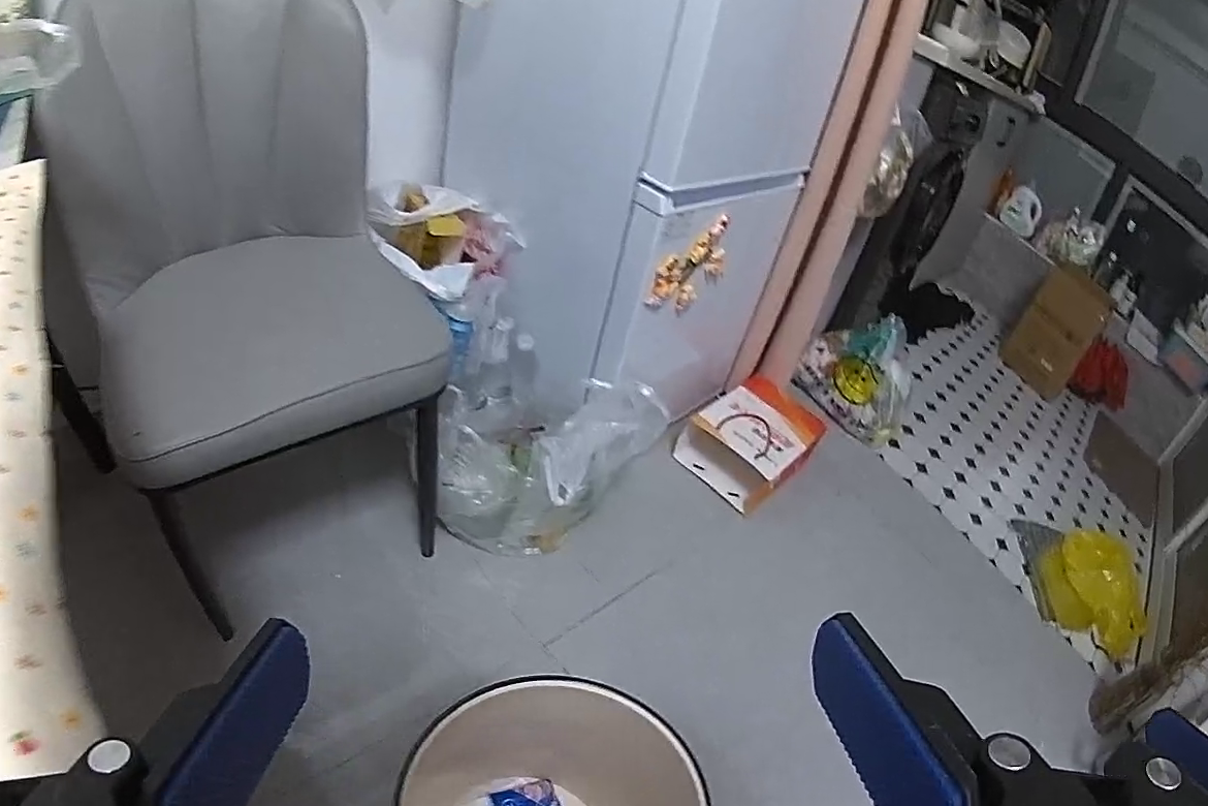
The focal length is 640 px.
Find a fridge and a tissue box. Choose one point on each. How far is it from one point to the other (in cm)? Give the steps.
Fridge: at (652, 60), depth ≈ 72.8 cm
Tissue box: at (750, 438), depth ≈ 121.9 cm
Gap across the image ≈ 56.0 cm
Depth gap = 121.9 - 72.8 = 49.1 cm
Total distance = √(gap across the image² + depth gap²) = √(56.0² + 49.1²) = 74.5 cm
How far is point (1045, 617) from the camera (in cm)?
114.8
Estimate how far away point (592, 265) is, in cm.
98.4
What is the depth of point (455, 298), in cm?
95.5
